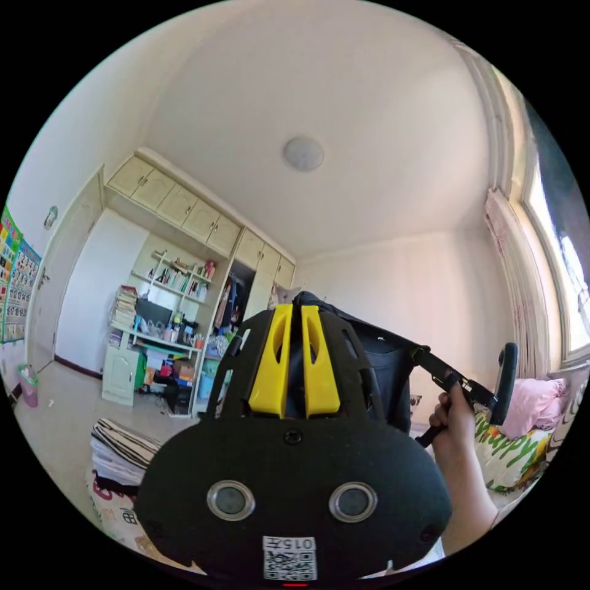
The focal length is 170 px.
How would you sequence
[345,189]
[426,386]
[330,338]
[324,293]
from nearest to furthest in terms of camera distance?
[330,338], [426,386], [345,189], [324,293]

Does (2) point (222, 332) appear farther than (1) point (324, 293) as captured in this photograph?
No

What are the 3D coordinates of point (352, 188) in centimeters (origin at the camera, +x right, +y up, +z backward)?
(65.2, 136.2, -177.9)

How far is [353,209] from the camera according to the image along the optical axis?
6.874 feet

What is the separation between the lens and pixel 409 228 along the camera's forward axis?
7.018ft

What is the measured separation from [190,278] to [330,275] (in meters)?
2.330

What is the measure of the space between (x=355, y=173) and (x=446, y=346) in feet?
7.639

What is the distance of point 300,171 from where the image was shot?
1666 mm

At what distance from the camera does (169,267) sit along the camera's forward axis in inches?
81.66

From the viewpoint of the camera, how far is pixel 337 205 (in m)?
2.098

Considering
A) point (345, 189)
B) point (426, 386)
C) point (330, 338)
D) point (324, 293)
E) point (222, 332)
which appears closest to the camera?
point (330, 338)

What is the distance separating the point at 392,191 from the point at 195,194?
2623 millimetres

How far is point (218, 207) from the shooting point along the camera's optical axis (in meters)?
2.183

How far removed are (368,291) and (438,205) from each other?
5.302 feet

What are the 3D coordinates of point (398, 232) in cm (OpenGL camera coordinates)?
(154.2, 105.8, -228.4)

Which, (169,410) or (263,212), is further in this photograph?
(263,212)

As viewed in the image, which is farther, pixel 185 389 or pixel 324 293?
pixel 324 293

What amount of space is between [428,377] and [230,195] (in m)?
3.432

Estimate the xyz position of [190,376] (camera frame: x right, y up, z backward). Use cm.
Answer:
(-133.3, -93.4, -176.6)

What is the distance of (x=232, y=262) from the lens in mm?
2376

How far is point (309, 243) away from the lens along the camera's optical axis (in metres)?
3.031

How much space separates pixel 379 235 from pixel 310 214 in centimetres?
114.0

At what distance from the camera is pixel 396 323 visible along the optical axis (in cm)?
212.9
